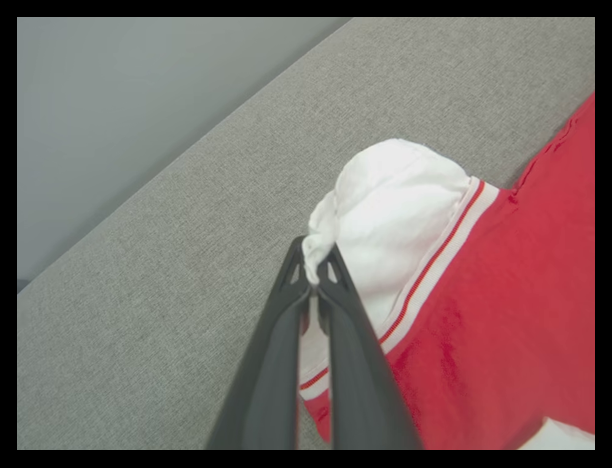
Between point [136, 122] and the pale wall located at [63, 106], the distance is 9 centimetres.
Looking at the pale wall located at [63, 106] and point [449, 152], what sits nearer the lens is point [449, 152].
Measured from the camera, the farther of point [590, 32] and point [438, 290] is point [590, 32].
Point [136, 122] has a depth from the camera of 41 centimetres.
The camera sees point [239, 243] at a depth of 22 centimetres.
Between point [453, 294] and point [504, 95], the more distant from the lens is point [504, 95].
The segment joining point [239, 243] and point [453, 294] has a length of 14 centimetres.
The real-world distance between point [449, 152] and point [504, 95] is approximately 7 centimetres.
